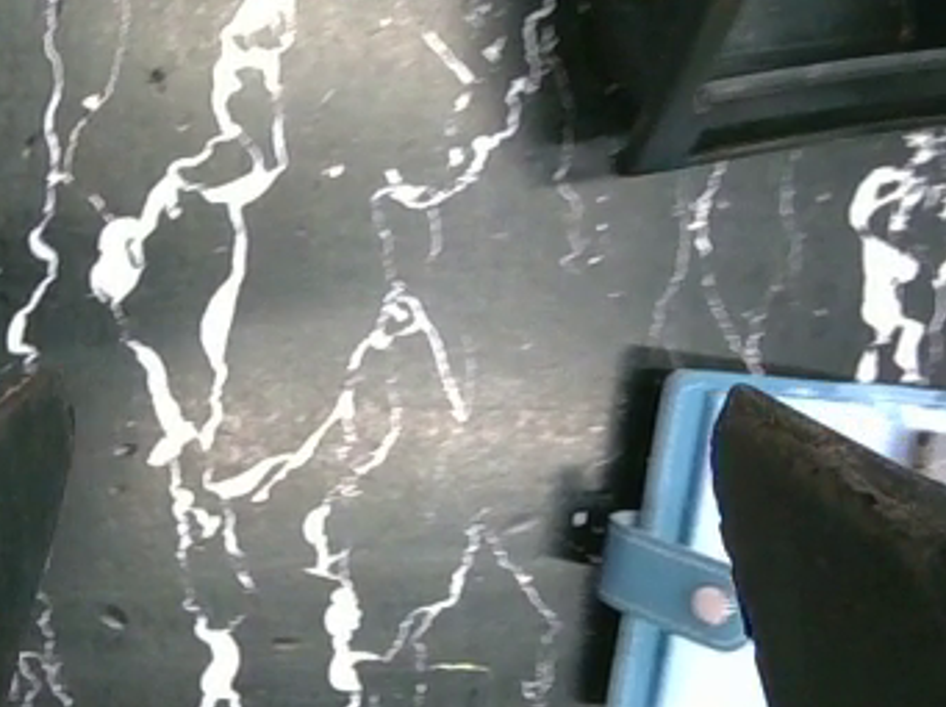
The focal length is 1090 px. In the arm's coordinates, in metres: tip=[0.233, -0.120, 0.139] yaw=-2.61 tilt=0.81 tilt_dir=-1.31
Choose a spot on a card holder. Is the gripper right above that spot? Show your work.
Card holder: at (664, 586)
Going straight down, the gripper lands at: (256, 294)
Gap right in the picture ≈ 0.098 m
Gap up in the picture ≈ -0.074 m
Picture right, in the arm's axes = (cos(yaw), sin(yaw)) = (cos(-2.61), sin(-2.61)) = (-0.862, -0.507)
Picture up, in the arm's axes = (-sin(yaw), cos(yaw)) = (0.507, -0.862)
Move = gap right × picture right + gap up × picture up = 0.098 × (-0.862, -0.507) + (-0.074) × (0.507, -0.862) = (-0.122, 0.014) m
New position = tip + move = (0.233, -0.120) + (-0.122, 0.014) = (0.111, -0.106) m
Length of the move = √((-0.122)² + 0.014²) = 0.123 m
Lined up (within 0.02 m)? 0.123 ≥ 0.02, so no
